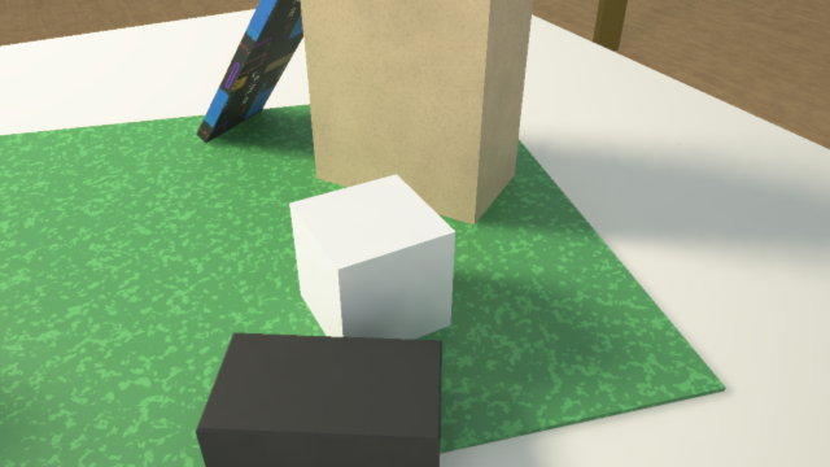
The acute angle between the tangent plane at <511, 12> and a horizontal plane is 90 deg.
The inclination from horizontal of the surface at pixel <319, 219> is 0 deg.
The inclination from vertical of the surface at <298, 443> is 0 deg.
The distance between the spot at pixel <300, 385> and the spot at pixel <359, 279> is 1.6 in.
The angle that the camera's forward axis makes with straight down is 55 deg.
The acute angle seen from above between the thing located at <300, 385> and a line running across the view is 3 deg.
